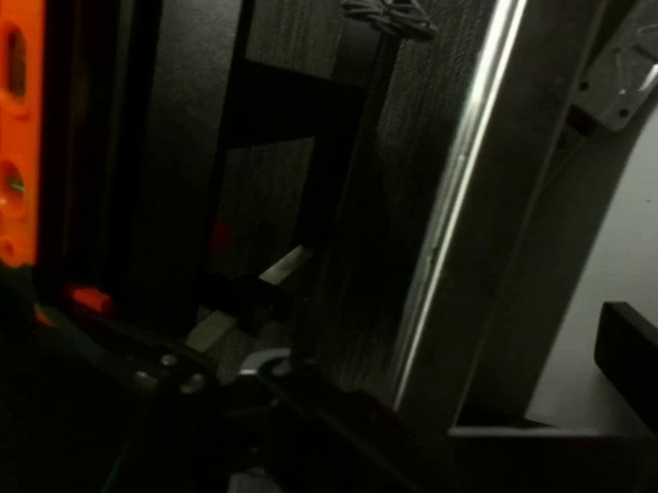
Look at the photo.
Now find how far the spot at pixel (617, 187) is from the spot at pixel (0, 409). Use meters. 0.381m.
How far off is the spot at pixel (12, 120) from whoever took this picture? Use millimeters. 246mm.
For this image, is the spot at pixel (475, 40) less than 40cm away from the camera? No.
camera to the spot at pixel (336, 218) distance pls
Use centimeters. 99.2cm.
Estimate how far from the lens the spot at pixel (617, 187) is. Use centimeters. 17.1cm.
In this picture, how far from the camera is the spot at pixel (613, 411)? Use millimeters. 193mm.
